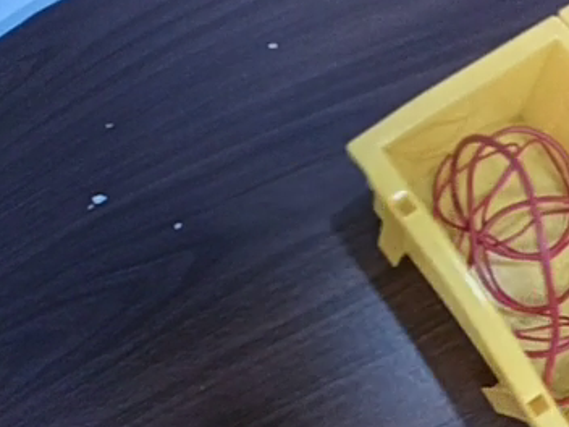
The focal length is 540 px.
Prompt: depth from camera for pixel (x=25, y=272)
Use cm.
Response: Roughly 30.5 centimetres.

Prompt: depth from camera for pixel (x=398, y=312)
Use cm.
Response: Roughly 26.4 centimetres.

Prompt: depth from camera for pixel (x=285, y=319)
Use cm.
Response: Roughly 27.2 centimetres.

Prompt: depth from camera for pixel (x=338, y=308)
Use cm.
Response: Roughly 27.0 centimetres.

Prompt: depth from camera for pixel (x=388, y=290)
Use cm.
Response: Roughly 26.9 centimetres.

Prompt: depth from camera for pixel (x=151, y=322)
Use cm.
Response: Roughly 28.3 centimetres.

